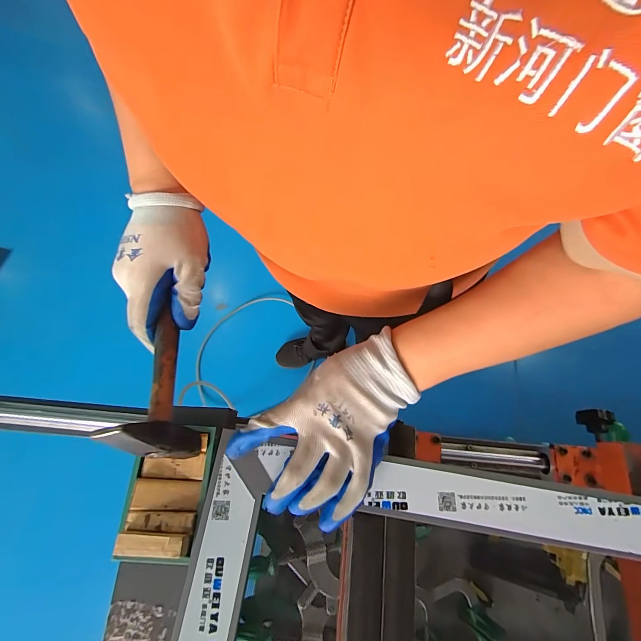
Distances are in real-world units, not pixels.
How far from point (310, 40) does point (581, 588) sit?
0.922 meters

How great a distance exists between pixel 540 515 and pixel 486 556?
0.511m

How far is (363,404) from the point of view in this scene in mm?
295

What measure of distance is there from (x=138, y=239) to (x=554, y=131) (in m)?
0.286

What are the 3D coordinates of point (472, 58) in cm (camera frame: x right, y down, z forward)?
(5.5, -9.5, 12.3)

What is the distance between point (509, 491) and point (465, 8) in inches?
13.76

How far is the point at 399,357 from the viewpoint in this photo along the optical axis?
29.4cm

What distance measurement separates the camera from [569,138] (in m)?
0.119

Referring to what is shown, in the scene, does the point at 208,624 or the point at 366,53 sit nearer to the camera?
the point at 366,53

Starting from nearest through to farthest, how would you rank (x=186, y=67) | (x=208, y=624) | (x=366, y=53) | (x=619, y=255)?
1. (x=366, y=53)
2. (x=186, y=67)
3. (x=619, y=255)
4. (x=208, y=624)

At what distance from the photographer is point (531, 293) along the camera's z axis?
0.260m

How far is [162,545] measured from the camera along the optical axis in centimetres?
34.7

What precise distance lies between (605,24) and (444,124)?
0.052m

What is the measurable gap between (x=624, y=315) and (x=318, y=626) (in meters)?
0.627

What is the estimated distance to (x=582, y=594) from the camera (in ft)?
2.035

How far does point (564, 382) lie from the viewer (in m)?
1.601

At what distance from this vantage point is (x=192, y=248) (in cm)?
29.2

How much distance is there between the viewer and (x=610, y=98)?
10.7 centimetres

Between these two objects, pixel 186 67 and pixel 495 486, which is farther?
pixel 495 486

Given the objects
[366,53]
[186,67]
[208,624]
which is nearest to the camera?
[366,53]

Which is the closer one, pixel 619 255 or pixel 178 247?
pixel 619 255

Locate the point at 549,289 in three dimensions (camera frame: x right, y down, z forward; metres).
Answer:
(0.174, -0.023, 0.256)

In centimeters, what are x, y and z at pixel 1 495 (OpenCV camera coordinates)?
(-120.6, 65.9, 127.1)
